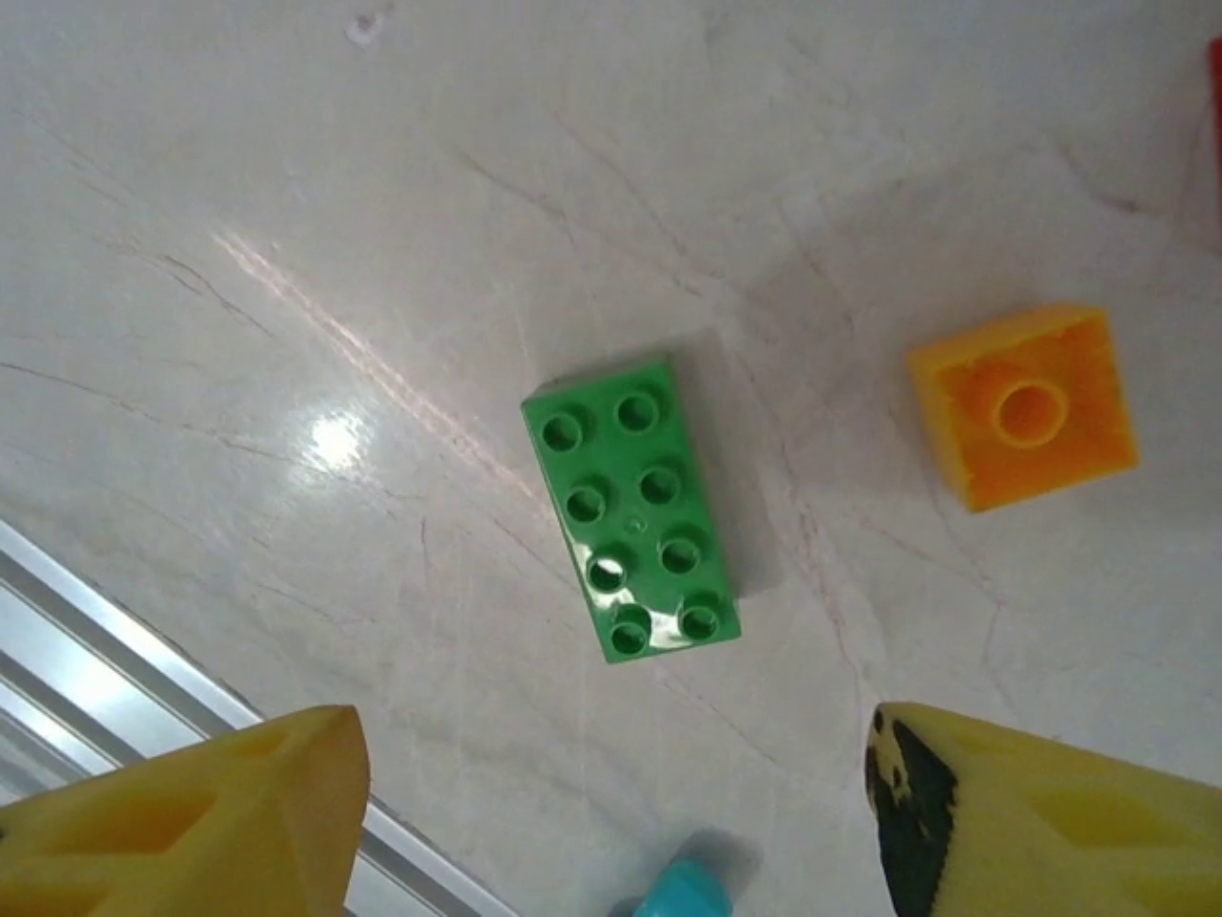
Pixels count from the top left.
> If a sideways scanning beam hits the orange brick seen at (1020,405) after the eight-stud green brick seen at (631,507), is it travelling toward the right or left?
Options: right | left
right
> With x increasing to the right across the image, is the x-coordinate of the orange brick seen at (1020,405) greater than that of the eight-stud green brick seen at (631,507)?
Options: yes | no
yes
